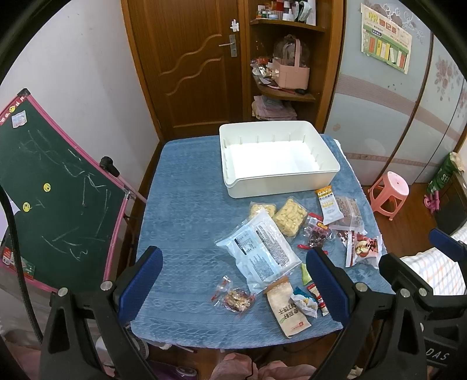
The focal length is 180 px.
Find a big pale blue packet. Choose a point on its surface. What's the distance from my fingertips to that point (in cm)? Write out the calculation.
Where the fingertips would meet: at (231, 244), depth ≈ 13.1 cm
Big pale blue packet: at (260, 248), depth ≈ 35.3 cm
Forward = object depth - fingertip depth = 35.3 - 13.1 = 22.2 cm
Right of the fingertips ≈ 5.7 cm
Down from the fingertips ≈ 7.0 cm
Distance = √(forward² + right² + down²) = √(22.2² + 5.7² + 7.0²) = 24.0 cm
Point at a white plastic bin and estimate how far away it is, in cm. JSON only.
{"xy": [280, 181], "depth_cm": 42.7}
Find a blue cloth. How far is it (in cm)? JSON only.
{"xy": [181, 205], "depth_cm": 47.9}
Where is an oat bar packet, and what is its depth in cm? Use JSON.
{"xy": [328, 205], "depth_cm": 39.7}
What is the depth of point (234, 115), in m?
1.510
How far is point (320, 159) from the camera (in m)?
0.512
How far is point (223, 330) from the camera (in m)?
0.292
